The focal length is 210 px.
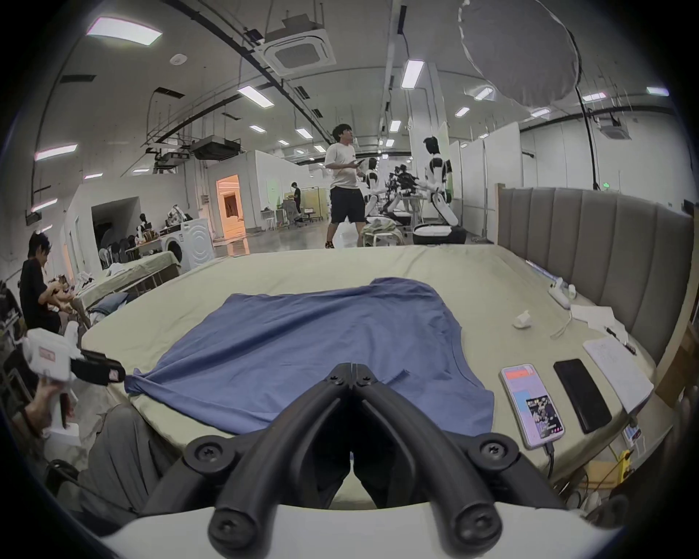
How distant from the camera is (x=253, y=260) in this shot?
3.791 feet

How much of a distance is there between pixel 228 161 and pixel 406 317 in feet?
28.290

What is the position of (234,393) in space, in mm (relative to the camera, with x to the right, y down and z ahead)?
(-186, 184, 268)

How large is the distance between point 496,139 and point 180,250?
4693mm

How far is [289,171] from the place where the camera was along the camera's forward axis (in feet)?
25.428

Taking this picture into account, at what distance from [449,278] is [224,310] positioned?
0.722 m

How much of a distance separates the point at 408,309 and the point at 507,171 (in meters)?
2.907

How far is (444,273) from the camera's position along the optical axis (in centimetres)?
69.0

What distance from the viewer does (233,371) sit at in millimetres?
315

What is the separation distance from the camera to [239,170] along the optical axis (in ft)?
20.571

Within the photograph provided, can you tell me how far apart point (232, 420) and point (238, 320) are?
0.319 metres

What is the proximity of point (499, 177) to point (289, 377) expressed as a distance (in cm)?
338.4

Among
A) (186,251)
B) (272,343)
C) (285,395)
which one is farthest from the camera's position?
(186,251)

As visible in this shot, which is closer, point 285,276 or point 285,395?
point 285,395

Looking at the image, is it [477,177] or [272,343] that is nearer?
[272,343]

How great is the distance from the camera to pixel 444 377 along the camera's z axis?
0.274 m

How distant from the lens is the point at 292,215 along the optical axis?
663.2cm

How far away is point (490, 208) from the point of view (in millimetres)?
2671

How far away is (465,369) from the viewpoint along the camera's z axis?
0.281 metres

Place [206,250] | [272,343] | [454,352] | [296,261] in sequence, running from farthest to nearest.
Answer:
1. [206,250]
2. [296,261]
3. [272,343]
4. [454,352]

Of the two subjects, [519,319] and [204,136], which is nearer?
[519,319]

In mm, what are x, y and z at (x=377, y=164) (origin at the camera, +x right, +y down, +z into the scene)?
(587, -2426, 3915)

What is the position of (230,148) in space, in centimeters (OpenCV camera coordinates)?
(-416.1, -459.3, 552.7)
